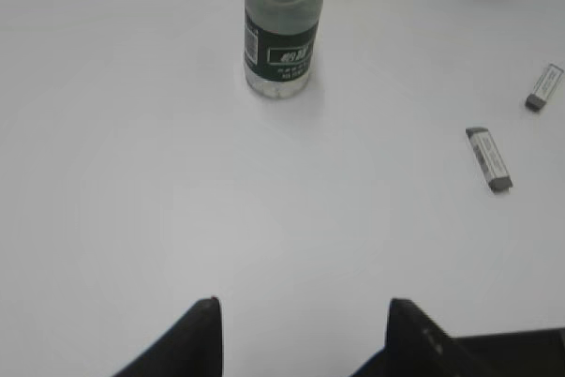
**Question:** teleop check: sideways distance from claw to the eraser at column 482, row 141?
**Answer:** Right 15.9 cm

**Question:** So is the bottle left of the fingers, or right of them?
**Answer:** Left

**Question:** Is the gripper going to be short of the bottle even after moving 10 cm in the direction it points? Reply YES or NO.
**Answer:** YES

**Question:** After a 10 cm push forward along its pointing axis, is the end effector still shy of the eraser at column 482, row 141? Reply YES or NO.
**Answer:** YES

